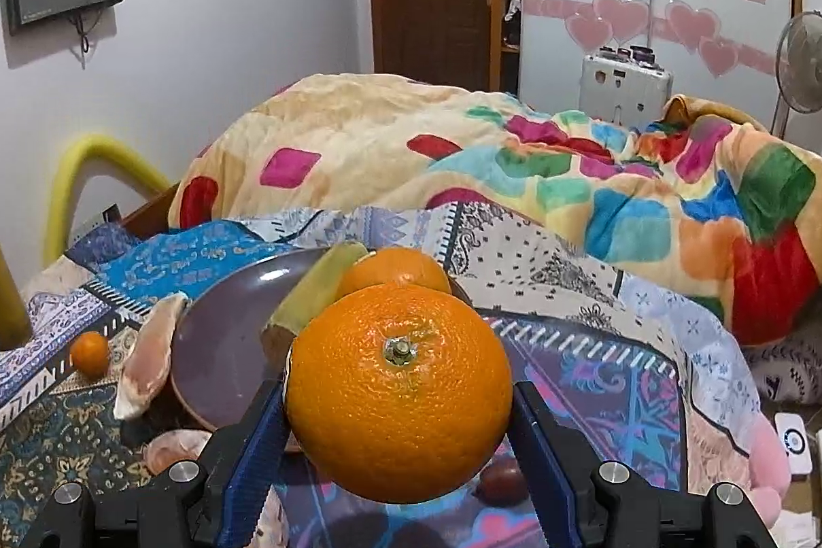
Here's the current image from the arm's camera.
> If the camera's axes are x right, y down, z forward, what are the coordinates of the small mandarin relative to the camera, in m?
-0.218, 0.047, 0.240
